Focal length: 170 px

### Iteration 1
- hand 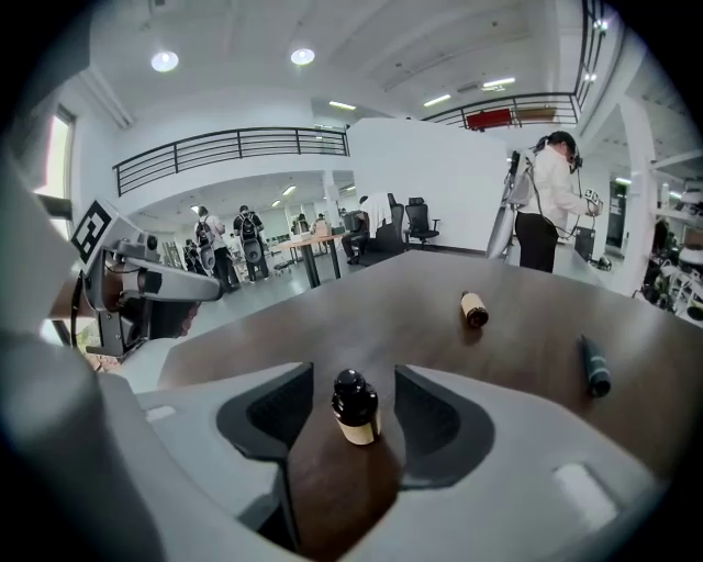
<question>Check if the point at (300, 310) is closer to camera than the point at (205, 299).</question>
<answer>No</answer>
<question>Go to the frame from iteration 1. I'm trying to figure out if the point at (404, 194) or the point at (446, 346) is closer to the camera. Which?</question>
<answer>The point at (446, 346)</answer>

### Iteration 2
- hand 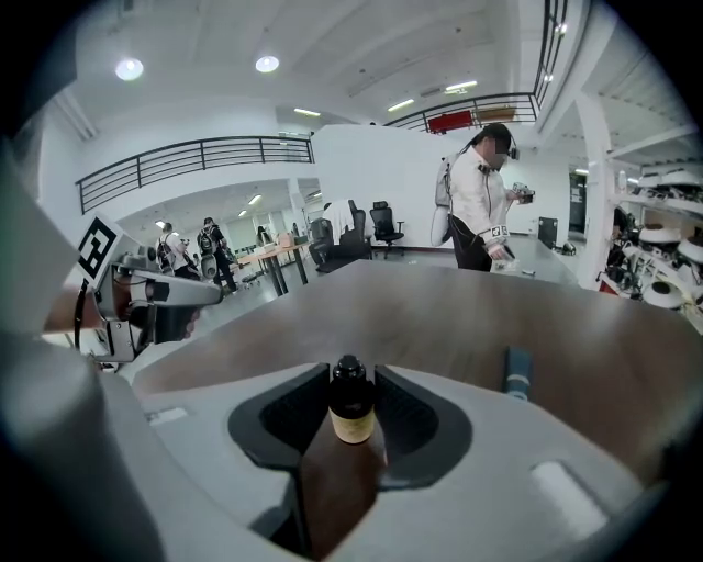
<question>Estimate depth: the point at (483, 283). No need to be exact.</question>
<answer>0.3 metres</answer>

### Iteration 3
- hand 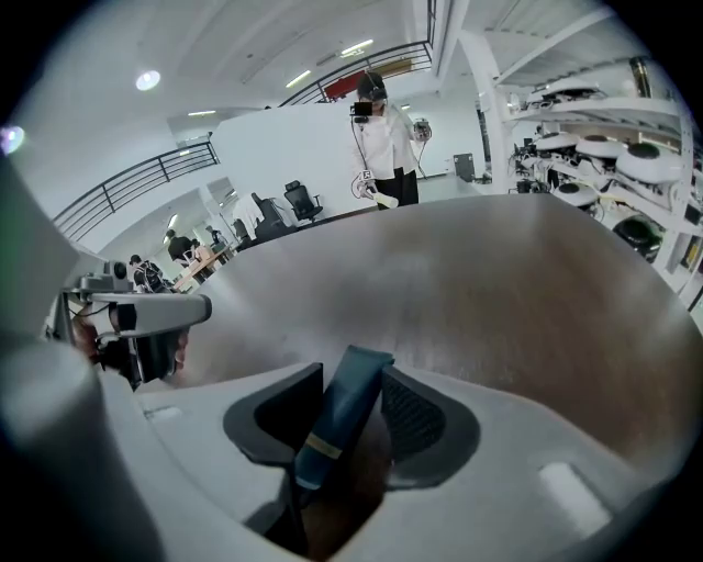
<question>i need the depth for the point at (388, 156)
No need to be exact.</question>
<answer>0.9 metres</answer>

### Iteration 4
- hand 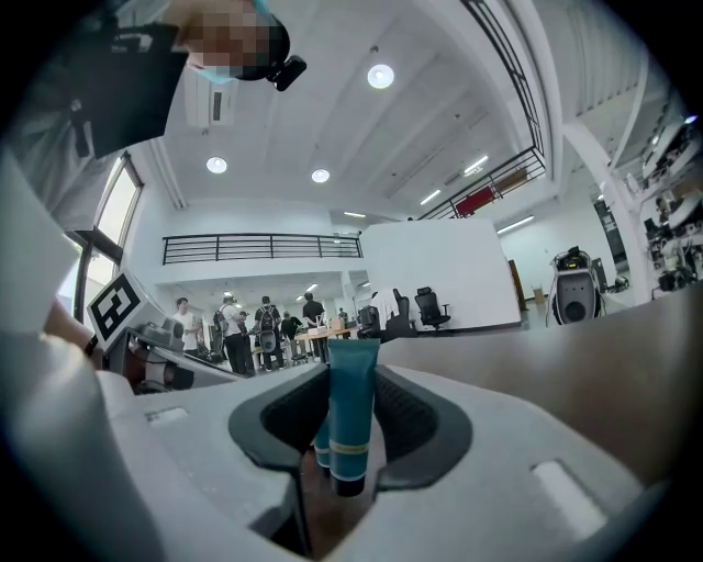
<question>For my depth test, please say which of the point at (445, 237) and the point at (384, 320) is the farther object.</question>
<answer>The point at (445, 237)</answer>
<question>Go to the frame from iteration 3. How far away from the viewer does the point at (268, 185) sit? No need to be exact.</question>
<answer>3.3 metres</answer>
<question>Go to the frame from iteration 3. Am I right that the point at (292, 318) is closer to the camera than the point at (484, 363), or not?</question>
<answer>No</answer>
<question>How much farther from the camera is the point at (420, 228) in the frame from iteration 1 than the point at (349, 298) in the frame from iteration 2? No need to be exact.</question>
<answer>2.9 metres</answer>
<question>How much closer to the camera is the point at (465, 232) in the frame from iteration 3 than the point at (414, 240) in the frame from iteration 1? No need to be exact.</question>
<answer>3.4 metres</answer>
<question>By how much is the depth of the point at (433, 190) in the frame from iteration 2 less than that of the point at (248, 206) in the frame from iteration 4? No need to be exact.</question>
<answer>1.8 metres</answer>
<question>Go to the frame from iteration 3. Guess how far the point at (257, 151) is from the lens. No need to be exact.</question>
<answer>2.8 metres</answer>
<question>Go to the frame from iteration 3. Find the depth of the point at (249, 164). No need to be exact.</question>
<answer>3.0 metres</answer>
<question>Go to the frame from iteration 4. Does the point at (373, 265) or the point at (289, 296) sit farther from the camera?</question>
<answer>The point at (289, 296)</answer>
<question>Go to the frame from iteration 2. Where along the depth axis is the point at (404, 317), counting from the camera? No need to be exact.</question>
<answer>0.3 metres</answer>
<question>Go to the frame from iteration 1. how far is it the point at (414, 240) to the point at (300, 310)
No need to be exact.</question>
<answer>3.8 metres</answer>
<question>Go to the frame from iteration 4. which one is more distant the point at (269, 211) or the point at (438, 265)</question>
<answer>The point at (269, 211)</answer>
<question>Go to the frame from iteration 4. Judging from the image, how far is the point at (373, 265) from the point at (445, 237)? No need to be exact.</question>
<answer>2.4 metres</answer>
